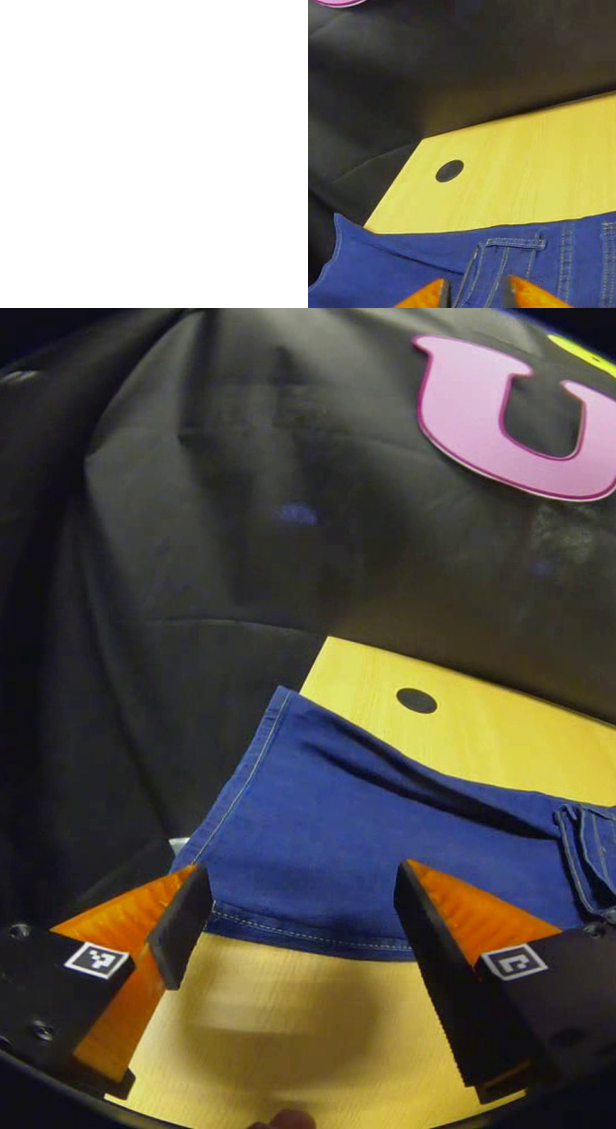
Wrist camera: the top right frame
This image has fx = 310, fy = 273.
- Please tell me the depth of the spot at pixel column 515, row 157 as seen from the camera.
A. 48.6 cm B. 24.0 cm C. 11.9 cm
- A. 48.6 cm
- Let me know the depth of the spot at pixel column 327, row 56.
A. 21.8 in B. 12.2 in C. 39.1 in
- A. 21.8 in
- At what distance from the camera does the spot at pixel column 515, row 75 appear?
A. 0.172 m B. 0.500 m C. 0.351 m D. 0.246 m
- B. 0.500 m
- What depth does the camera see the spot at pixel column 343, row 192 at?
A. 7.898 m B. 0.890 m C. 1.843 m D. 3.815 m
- B. 0.890 m
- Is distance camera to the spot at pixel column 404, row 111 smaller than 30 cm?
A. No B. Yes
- A. No
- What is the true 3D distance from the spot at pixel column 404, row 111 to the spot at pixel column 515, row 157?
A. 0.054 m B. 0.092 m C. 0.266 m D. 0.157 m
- C. 0.266 m
